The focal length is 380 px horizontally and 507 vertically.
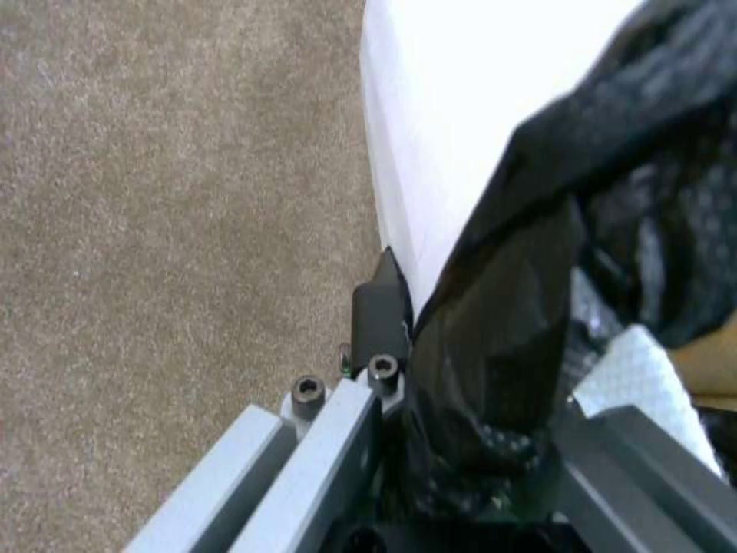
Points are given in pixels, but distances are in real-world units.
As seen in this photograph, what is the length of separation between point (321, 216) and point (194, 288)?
4.84 inches

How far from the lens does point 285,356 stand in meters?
0.324

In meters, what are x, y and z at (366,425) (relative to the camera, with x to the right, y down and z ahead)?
(0.000, 0.024, 0.080)

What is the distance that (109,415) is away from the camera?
26.1 cm

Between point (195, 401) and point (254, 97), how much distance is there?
20.8 centimetres

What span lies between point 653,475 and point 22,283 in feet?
1.110

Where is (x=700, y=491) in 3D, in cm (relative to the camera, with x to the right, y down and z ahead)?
(5.8, 2.9, 6.5)

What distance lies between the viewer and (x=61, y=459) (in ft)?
0.804

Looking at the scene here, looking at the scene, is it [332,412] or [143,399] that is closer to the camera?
[332,412]

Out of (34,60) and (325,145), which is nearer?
(34,60)

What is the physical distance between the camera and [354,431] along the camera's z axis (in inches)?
2.96

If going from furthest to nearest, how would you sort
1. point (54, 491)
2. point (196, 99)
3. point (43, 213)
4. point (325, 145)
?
point (325, 145) → point (196, 99) → point (43, 213) → point (54, 491)

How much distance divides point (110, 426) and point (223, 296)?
10.2 cm

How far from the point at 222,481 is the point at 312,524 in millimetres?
17

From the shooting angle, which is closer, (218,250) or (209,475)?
(209,475)

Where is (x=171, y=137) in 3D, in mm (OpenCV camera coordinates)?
(-161, -85, 310)

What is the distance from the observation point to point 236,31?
0.353 metres

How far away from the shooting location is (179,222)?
0.989 feet

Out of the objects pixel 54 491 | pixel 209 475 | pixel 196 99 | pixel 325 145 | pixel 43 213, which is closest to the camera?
pixel 209 475

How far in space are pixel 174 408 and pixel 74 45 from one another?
8.80 inches

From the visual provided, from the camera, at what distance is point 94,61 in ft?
0.957

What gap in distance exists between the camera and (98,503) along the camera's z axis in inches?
9.85

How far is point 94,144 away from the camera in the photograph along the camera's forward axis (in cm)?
28.3
